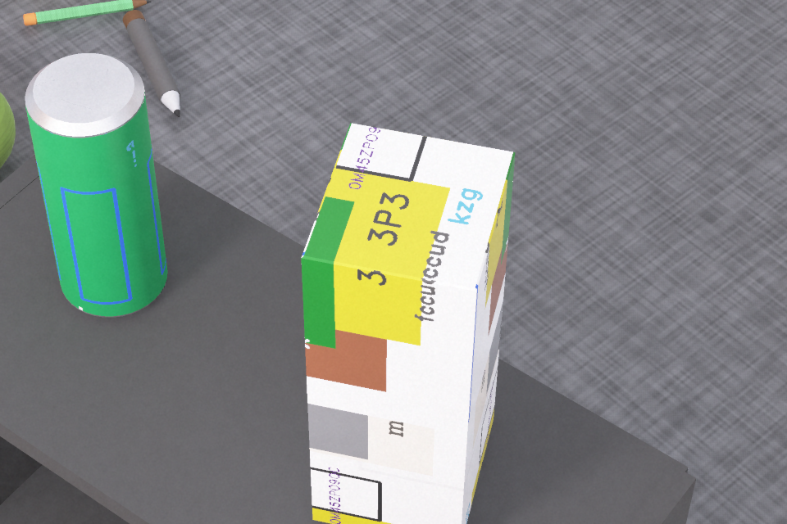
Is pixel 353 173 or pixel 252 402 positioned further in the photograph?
pixel 252 402

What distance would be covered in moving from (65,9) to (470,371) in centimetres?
75.5

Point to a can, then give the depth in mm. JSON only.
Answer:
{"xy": [98, 182], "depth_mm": 852}

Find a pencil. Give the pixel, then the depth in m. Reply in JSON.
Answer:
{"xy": [82, 11], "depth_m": 1.407}

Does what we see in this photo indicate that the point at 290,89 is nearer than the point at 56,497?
No

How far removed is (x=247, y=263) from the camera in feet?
3.125

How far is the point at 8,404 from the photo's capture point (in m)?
0.894

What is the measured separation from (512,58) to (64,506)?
489 millimetres

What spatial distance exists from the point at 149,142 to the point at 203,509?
0.169 m

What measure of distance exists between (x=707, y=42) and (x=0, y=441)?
24.27 inches

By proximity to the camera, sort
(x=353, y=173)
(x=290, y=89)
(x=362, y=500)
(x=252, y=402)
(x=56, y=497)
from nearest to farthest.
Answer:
(x=353, y=173)
(x=362, y=500)
(x=252, y=402)
(x=56, y=497)
(x=290, y=89)

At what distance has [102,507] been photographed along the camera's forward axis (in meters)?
1.116

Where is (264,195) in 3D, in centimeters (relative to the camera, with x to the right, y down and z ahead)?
(-8.8, -4.6, 129.7)

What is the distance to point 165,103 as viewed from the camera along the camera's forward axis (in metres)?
1.343

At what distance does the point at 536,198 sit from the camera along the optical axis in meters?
1.297

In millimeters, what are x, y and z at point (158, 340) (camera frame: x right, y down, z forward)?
(-114, 38, 920)

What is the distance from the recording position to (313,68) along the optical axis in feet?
4.527

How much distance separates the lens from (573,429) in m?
0.887

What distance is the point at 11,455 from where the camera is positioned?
3.613 ft
